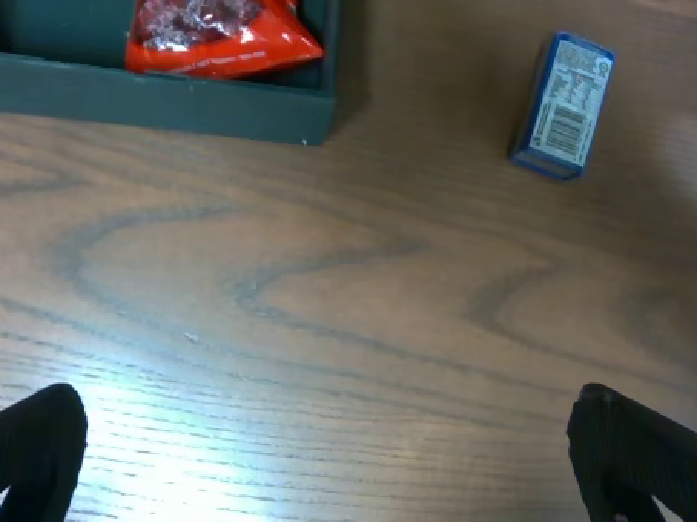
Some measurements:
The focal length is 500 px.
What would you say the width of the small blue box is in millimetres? 39
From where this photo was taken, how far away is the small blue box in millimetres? 280
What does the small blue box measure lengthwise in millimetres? 81
